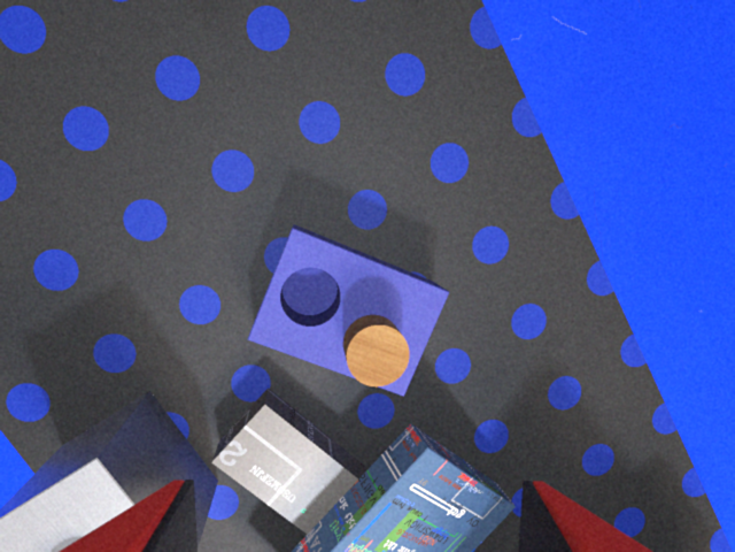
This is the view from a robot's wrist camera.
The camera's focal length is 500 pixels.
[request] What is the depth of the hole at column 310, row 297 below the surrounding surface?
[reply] roughly 0.9in
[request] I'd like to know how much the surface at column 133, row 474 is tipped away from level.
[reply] roughly 90°
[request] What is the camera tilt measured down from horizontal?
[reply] roughly 79°
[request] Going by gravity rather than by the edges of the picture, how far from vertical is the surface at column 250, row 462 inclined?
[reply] roughly 90°
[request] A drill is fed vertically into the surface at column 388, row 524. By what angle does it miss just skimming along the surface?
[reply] roughly 69°
